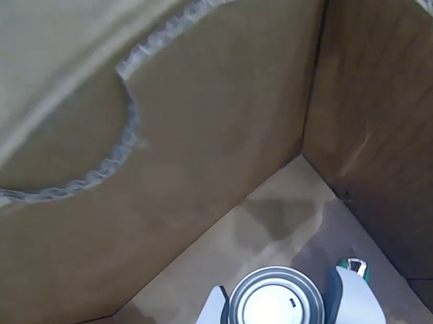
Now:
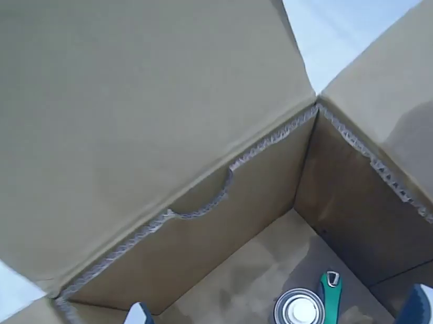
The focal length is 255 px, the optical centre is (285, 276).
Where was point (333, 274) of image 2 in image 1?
[357, 262]
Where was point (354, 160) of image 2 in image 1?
[424, 51]
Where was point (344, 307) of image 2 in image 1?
hidden
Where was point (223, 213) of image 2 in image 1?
[152, 176]
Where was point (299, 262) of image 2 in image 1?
[307, 240]
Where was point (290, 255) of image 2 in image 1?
[293, 231]
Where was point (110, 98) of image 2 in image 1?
out of view
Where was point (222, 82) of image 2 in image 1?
out of view
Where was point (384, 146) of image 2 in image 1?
out of view
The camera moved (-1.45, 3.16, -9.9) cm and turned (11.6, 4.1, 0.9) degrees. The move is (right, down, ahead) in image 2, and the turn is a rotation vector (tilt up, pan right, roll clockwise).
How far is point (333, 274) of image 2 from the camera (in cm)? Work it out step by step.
In image 1: (357, 262)
Lens distortion: small
Corrected for the turn = (357, 262) rotated by (-11.6, -4.1, -0.9) degrees = (338, 313)
Parallax in y = 313 - 274 = 39 px
Pixels from centre = 313 - 276 = 37 px
Depth = (focal length * move down - pixels from centre * move ahead) / parallax = (255 * 3.16 - 37 * (-9.9)) / 39 = (805.8 - (-366.3)) / 39 = 1172.1 / 39 = 30.1 cm
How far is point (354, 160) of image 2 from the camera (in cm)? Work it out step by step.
In image 1: (424, 51)
Lens distortion: too large to triangulate
Depth by eye ~ 19.1 cm
